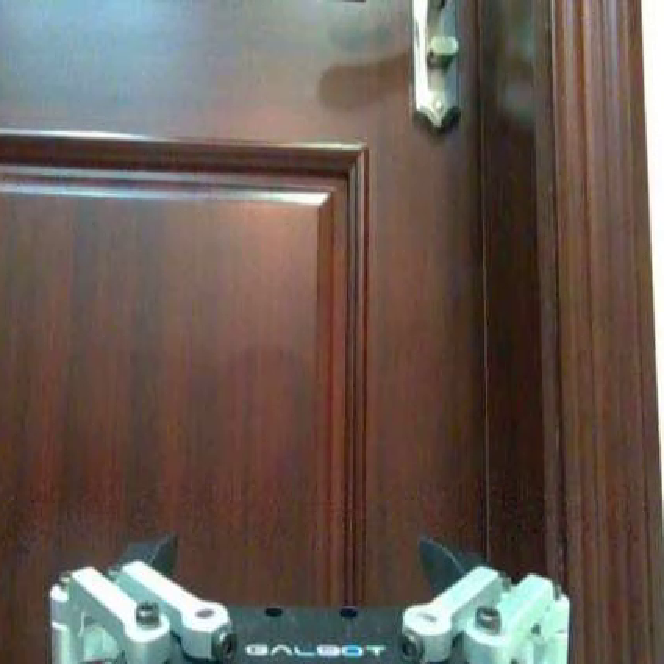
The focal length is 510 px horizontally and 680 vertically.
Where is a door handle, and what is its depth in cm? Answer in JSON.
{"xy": [439, 97], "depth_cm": 49.4}
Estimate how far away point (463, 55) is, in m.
0.50
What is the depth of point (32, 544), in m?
0.45
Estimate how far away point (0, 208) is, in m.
0.48
